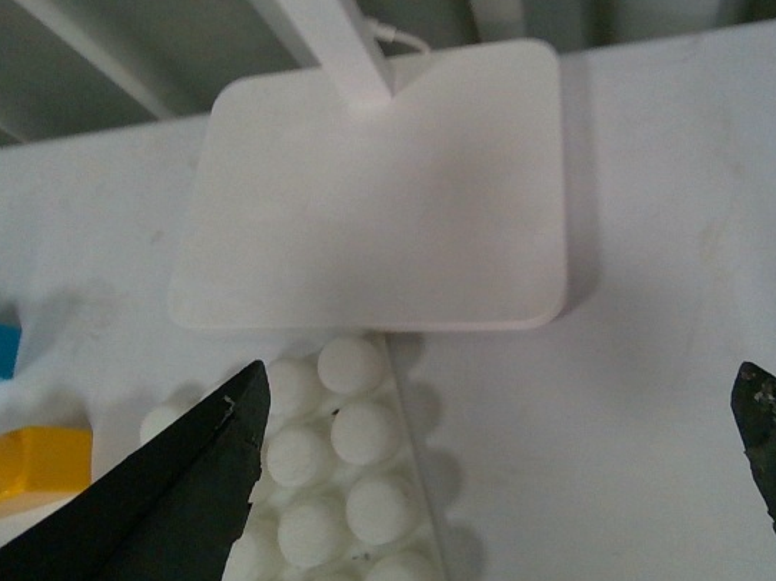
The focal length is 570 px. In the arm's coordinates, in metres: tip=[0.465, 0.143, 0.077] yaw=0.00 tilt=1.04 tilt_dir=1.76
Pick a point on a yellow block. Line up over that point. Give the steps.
Yellow block: at (36, 467)
Spot straight below the gripper: (571, 475)
Error right in the image ≈ -0.249 m
Error up in the image ≈ 0.004 m
Image right, in the arm's axes = (cos(yaw), sin(yaw)) = (cos(0.00), sin(0.00)) = (1.000, 0.000)
Image up, in the arm's axes = (-sin(yaw), cos(yaw)) = (0.000, 1.000)
Move = error right · image right + error up · image up = -0.249 · (1.000, 0.000) + 0.004 · (0.000, 1.000) = (-0.249, 0.004) m
New position = tip + move = (0.465, 0.143) + (-0.249, 0.004) = (0.216, 0.147) m
Length of the move = √((-0.249)² + 0.004²) = 0.249 m
Lined up before the move (within 0.02 m)? 0.249 ≥ 0.02, so no
